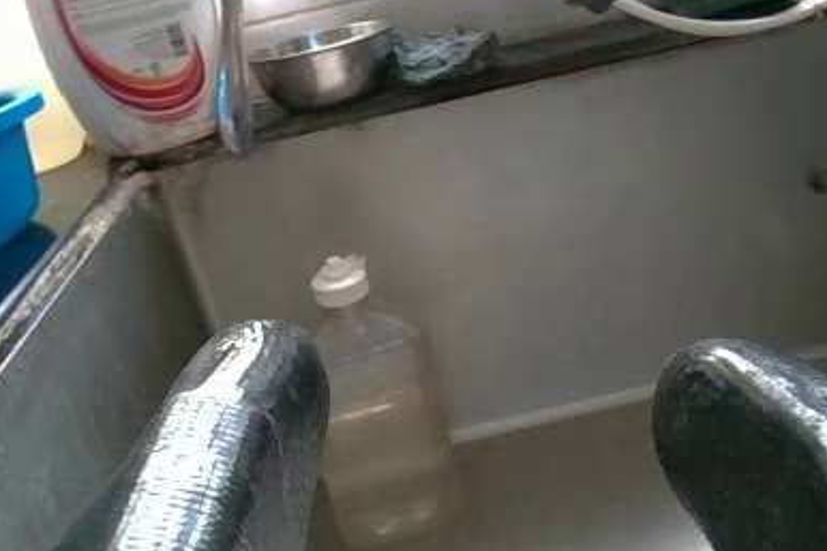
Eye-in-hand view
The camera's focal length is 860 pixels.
[request] How far from the camera would you say the utensil near (331, 67) is in cm?
[reply] Around 47.2 centimeters
[request] Length of the utensil near (331, 67) (longest side) in cm?
[reply] Around 7.7 centimeters
[request] Camera distance of the bottle near (391, 481) in cm?
[reply] Around 50.5 centimeters
